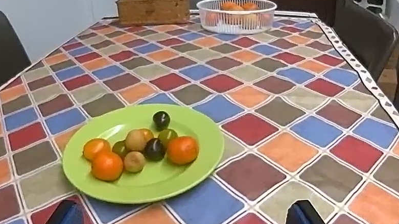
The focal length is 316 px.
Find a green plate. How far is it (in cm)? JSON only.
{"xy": [99, 183], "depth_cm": 36.5}
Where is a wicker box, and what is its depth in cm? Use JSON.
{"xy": [152, 8], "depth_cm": 105.4}
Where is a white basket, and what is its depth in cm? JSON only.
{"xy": [235, 20], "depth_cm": 88.2}
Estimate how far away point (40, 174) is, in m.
0.405
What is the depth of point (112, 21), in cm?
118.3
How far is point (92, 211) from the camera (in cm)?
34.4
